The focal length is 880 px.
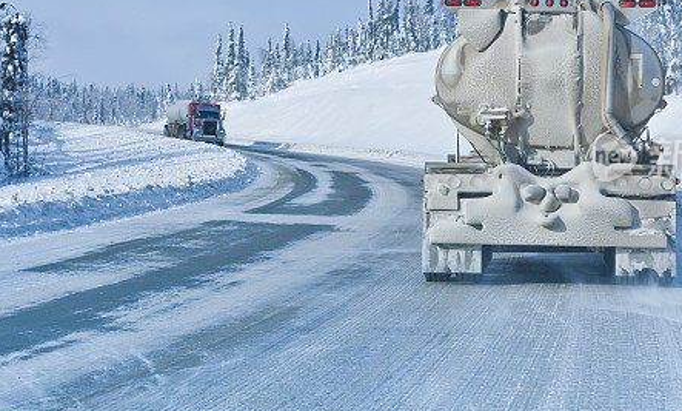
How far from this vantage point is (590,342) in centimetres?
671

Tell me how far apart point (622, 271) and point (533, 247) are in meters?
0.95

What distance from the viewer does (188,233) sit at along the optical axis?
13.6 metres

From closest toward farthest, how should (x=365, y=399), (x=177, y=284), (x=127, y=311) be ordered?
(x=365, y=399) < (x=127, y=311) < (x=177, y=284)

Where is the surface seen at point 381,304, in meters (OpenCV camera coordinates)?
(0.37, 0.90, 8.14)

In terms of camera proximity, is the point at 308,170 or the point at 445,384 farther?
the point at 308,170

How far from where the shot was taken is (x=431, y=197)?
30.2 ft

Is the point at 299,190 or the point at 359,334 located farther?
the point at 299,190

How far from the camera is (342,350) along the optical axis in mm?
6318

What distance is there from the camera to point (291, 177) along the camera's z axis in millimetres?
30223

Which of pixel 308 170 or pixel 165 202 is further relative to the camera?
pixel 308 170

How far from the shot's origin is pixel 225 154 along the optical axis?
41.5 m

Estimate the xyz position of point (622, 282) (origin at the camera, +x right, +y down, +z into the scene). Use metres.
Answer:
(3.01, 0.82, 9.53)

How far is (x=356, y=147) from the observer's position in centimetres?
6697

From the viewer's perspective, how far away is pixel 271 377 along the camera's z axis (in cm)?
553

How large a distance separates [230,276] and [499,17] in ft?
13.4

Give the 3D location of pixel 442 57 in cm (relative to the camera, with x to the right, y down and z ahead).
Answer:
(114, -165, 976)

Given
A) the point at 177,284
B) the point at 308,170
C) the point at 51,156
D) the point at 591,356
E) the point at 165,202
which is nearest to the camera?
the point at 591,356

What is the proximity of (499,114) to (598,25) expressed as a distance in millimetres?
1440

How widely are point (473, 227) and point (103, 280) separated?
3852 mm

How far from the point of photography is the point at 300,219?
53.1ft

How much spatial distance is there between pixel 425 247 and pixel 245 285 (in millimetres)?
1922

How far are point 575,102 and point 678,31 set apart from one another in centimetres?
6138
